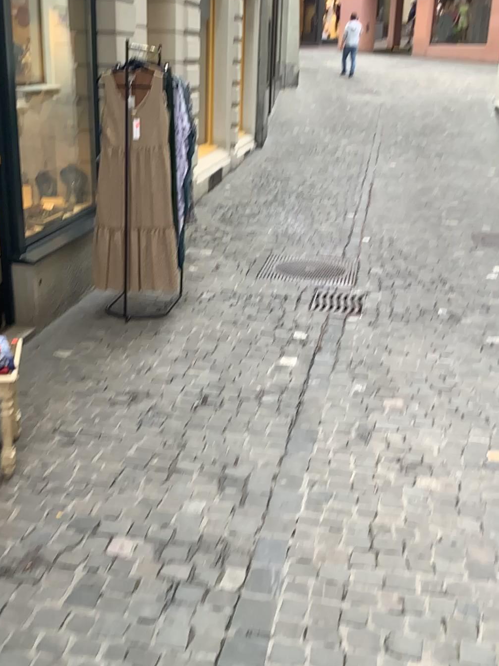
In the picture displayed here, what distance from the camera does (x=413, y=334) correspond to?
483cm

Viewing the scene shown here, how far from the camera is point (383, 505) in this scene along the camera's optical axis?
3.07 metres

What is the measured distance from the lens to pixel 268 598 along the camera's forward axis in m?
2.51

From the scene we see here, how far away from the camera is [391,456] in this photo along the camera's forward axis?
3.50m

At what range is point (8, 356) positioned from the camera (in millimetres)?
3151

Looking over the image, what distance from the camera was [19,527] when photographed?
284cm

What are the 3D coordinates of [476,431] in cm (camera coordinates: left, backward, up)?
(-107, -374, -46)

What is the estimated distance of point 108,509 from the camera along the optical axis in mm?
3005

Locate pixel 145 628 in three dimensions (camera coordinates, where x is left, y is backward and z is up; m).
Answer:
(0.31, -2.37, -0.88)

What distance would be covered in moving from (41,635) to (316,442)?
1.64m

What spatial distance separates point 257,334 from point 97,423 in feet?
4.48

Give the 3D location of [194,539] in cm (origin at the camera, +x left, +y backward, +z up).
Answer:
(20, -282, -73)

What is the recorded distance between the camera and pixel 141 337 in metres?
4.76

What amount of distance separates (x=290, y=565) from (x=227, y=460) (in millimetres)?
799

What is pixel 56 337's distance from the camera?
15.9 feet
